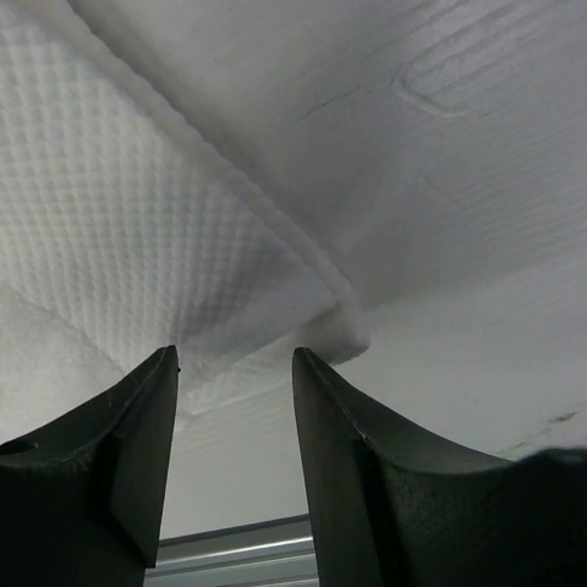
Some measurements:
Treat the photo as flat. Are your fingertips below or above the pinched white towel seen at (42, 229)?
below
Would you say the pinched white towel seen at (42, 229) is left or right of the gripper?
left
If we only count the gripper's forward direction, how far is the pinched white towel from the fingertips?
roughly 0.024 m
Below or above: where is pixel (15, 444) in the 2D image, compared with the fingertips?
below
